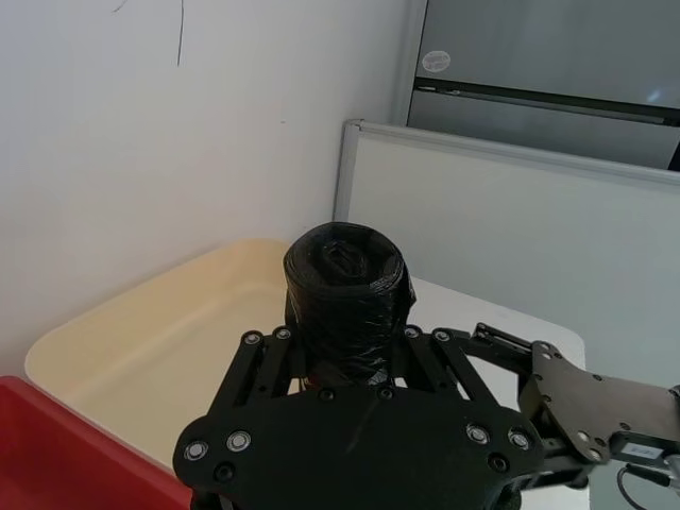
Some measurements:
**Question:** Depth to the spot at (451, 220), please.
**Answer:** 80.7 cm

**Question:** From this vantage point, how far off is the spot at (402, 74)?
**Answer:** 101.3 cm

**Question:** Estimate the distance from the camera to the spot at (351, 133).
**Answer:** 83.0 cm

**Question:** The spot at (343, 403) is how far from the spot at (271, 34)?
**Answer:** 54.6 cm

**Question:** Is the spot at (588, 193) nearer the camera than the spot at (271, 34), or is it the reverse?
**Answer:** the spot at (271, 34)

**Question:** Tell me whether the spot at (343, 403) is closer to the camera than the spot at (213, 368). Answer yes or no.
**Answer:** yes

